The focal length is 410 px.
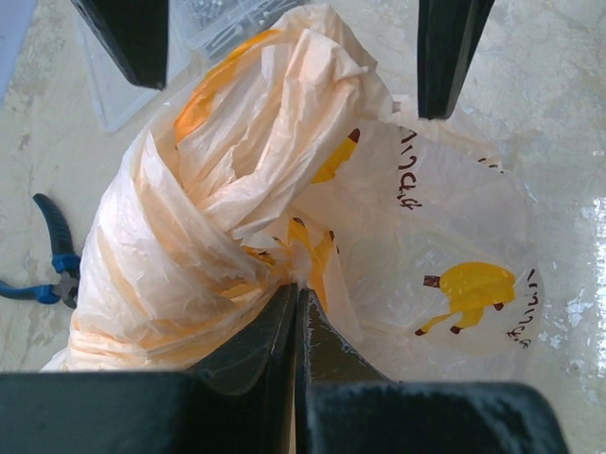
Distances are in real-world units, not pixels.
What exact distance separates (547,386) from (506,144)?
176 millimetres

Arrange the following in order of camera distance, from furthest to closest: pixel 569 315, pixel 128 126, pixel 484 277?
1. pixel 128 126
2. pixel 569 315
3. pixel 484 277

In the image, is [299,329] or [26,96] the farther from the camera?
[26,96]

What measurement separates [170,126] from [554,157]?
295mm

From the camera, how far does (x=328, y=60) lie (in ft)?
0.271

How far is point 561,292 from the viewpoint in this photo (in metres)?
0.268

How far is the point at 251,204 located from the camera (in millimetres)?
90

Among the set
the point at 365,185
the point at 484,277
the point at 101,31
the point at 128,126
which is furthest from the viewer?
the point at 128,126

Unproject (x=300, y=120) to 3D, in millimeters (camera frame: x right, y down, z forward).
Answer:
(0, -22, 86)

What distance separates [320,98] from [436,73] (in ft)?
0.081

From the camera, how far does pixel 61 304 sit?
1.407 feet

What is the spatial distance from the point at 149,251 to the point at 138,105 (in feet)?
1.381

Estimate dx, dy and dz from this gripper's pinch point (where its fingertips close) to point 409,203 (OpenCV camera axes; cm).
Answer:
(4.8, -3.6, 2.7)

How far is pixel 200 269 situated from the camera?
0.097 m

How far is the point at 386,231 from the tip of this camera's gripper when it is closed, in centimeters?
5.5

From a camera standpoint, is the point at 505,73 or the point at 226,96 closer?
the point at 226,96

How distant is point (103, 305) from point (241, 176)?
0.045 metres

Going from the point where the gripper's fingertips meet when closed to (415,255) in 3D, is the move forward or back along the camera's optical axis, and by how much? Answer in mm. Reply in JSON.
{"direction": "forward", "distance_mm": 35}

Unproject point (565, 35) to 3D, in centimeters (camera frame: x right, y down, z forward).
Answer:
(20.7, -15.1, 31.0)

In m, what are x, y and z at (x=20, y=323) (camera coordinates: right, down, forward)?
(-0.302, 0.104, 0.443)

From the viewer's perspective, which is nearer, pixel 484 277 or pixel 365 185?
pixel 365 185

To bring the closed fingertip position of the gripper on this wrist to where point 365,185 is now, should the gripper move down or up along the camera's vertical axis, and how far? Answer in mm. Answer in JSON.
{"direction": "up", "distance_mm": 42}

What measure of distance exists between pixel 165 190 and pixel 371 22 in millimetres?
355

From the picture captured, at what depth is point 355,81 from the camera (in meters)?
0.086

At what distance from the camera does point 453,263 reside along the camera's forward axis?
186 millimetres

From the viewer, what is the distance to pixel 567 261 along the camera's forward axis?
0.892 feet

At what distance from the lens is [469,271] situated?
7.39 inches
